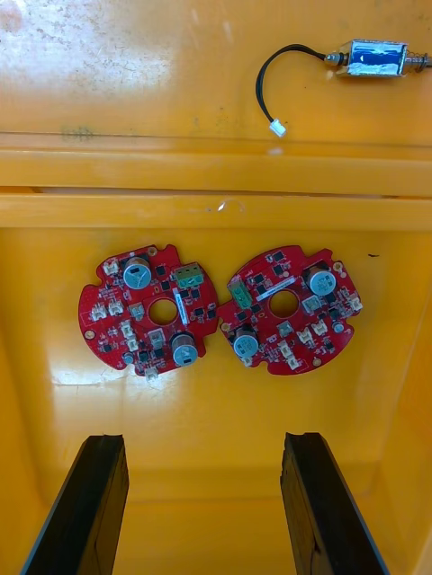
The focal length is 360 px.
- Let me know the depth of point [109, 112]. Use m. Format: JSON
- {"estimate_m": 0.196}
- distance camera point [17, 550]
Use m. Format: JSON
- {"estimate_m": 0.281}
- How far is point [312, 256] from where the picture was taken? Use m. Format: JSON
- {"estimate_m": 0.227}
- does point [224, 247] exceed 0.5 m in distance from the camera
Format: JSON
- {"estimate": false}
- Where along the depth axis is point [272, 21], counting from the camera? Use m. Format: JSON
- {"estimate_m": 0.182}
